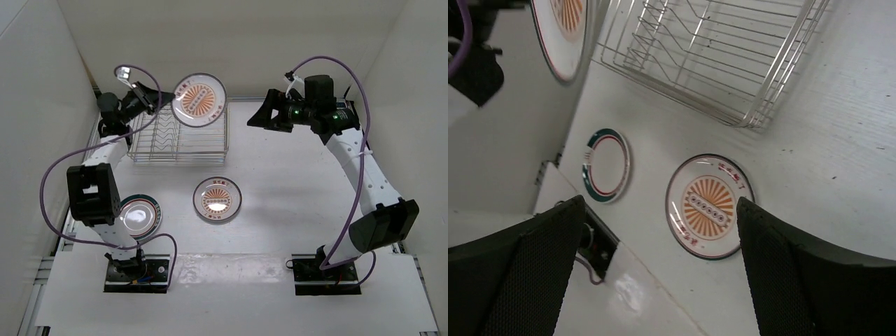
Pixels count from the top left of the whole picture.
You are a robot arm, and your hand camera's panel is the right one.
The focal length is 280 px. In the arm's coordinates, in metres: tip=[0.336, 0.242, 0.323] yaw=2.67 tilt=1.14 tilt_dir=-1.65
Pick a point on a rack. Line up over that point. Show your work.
Rack: pixel (721, 56)
Where the gripper would land: (806, 202)
Offset right in the picture ≈ -0.125 m
Offset up in the picture ≈ 0.257 m
Picture right, in the arm's axes = (cos(yaw), sin(yaw)) = (cos(2.67), sin(2.67)) = (-0.891, 0.454)
Picture up, in the arm's axes = (-sin(yaw), cos(yaw)) = (-0.454, -0.891)
Move = offset right × picture right + offset up × picture up = -0.125 × (-0.891, 0.454) + 0.257 × (-0.454, -0.891) = (-0.005, -0.286) m
New position = tip + move = (0.336, 0.242) + (-0.005, -0.286) = (0.331, -0.044) m
Length of the move = √((-0.005)² + (-0.286)²) = 0.286 m
Lined up before moving (within 0.02 m)? 0.286 ≥ 0.02, so no
